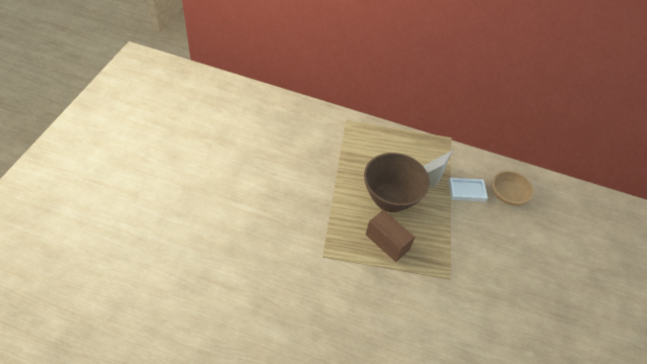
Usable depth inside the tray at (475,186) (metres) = 0.008
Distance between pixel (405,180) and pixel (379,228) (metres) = 0.163
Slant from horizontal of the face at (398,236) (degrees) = 0
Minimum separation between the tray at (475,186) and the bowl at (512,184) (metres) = 0.014
